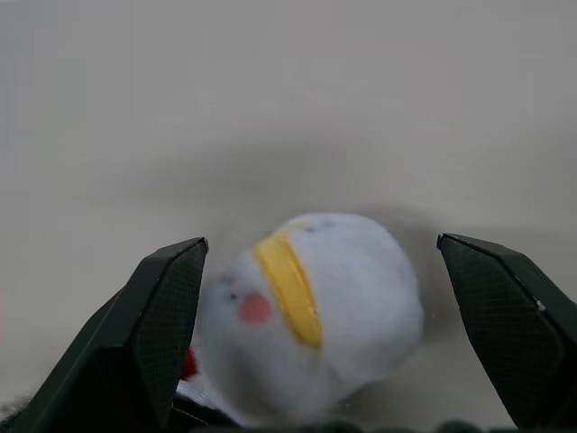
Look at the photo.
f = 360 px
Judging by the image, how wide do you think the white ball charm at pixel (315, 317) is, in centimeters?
Something like 4.6 cm.
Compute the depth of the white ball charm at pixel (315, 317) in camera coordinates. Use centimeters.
About 8.5 cm from the camera.
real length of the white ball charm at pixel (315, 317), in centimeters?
Around 6.5 cm long.
